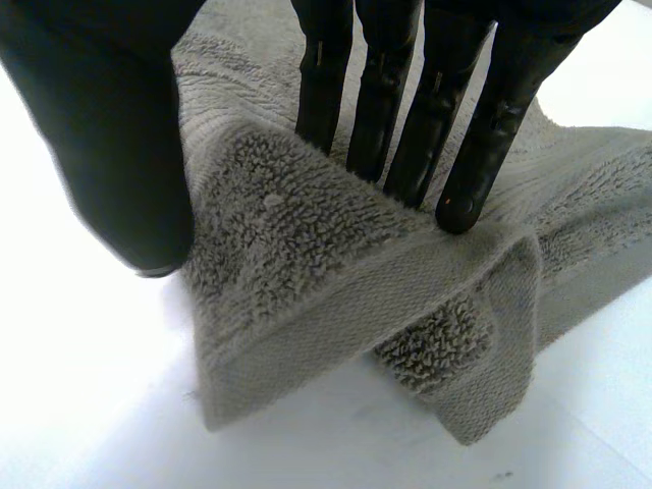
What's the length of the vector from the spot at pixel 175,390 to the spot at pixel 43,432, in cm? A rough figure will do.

3

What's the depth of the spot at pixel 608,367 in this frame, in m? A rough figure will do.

0.15

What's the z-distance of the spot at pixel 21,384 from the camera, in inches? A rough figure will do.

4

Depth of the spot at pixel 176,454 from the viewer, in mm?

106

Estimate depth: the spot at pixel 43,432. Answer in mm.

104

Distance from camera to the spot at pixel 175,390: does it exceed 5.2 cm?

yes

